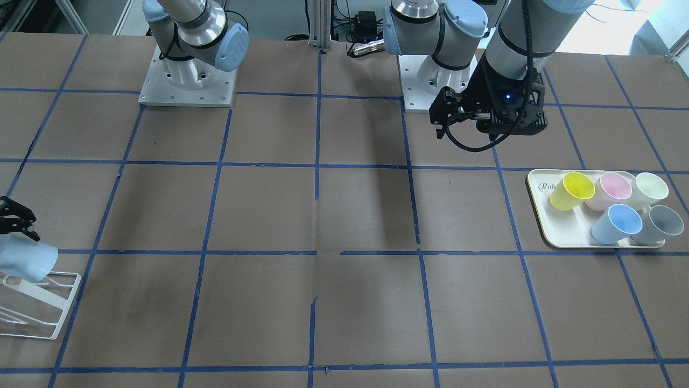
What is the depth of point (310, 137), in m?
1.011
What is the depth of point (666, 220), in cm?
87.5
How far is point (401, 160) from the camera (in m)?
0.989
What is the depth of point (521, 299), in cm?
82.4
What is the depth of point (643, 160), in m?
1.033
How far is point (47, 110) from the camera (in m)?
1.026
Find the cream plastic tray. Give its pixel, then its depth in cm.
(569, 228), 91.0 cm
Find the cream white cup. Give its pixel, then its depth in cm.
(647, 188), 92.3 cm
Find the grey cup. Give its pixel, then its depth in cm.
(658, 222), 88.0 cm
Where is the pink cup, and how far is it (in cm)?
(611, 187), 92.1 cm
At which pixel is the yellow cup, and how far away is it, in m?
(575, 187), 0.921 m
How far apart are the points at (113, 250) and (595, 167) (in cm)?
121.4
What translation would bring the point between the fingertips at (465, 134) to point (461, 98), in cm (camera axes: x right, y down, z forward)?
-3.4, -3.8, -9.1
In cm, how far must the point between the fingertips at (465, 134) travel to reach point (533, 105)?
11.8
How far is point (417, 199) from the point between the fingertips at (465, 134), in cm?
31.7
